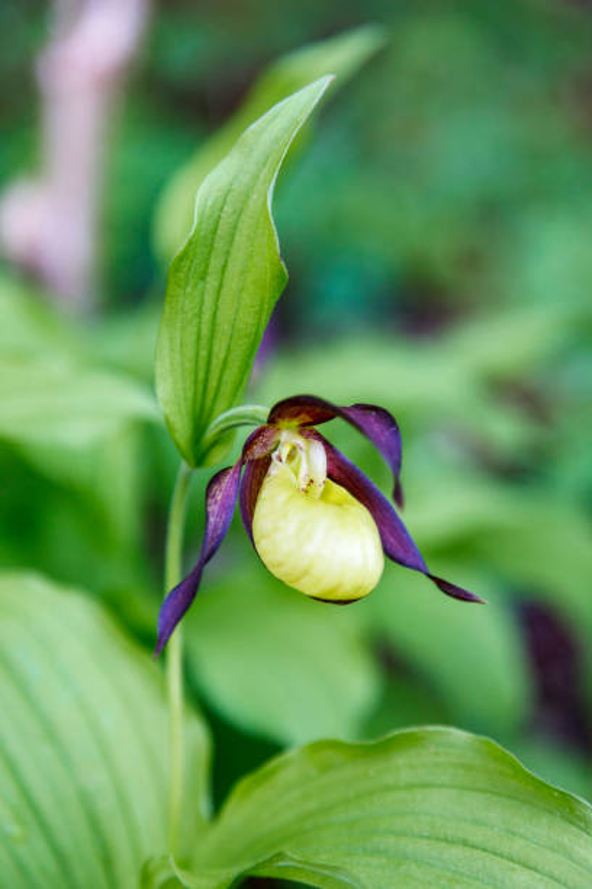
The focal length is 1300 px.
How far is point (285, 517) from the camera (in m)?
0.32
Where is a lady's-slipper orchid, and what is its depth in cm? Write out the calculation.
Pixel: (308, 509)
Edge pixels: (163, 605), (398, 477)
Apparent size = √((398 - 163)² + (605 - 477)²) = 268 px
Real size ≈ 6.7 cm
Depth = focal length · real size / apparent size = 1300 · 6.7 / 268 = 32.5 cm
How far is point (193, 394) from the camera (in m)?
0.34
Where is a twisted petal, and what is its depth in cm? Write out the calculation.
Pixel: (215, 528)
Edge pixels: (154, 652), (261, 426)
Apparent size = √((261 - 154)² + (652 - 426)²) = 250 px
Real size ≈ 6.2 cm
Depth = focal length · real size / apparent size = 1300 · 6.2 / 250 = 32.2 cm
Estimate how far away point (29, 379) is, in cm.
41.1
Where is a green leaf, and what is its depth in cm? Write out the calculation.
Pixel: (227, 278)
Edge pixels: (177, 446), (308, 86)
Apparent size = √((308 - 177)² + (446 - 86)²) = 383 px
Real size ≈ 9.7 cm
Depth = focal length · real size / apparent size = 1300 · 9.7 / 383 = 32.9 cm
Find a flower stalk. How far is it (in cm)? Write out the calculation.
Pixel: (176, 655)
Edge pixels: (173, 853), (182, 464)
Apparent size = √((182 - 173)² + (853 - 464)²) = 389 px
Real size ≈ 10.8 cm
Depth = focal length · real size / apparent size = 1300 · 10.8 / 389 = 36.1 cm
